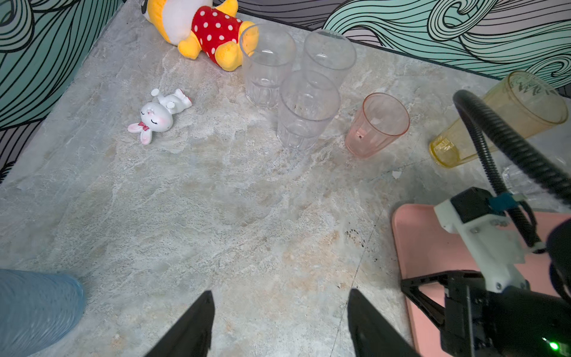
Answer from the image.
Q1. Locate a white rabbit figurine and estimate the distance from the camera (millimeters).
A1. (158,114), 286 mm

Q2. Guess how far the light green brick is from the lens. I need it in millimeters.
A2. I don't see any light green brick in this image.

